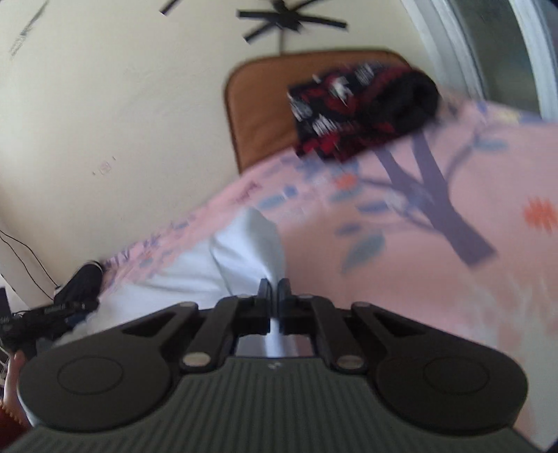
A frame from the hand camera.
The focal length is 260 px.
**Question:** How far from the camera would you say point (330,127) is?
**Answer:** Approx. 27.9 centimetres.

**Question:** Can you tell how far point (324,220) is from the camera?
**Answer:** Approx. 21.1 centimetres.

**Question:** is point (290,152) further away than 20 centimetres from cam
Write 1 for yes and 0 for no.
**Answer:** 1

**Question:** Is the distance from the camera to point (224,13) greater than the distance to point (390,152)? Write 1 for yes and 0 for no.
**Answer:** 1

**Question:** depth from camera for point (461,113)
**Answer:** Approx. 20.1 centimetres.

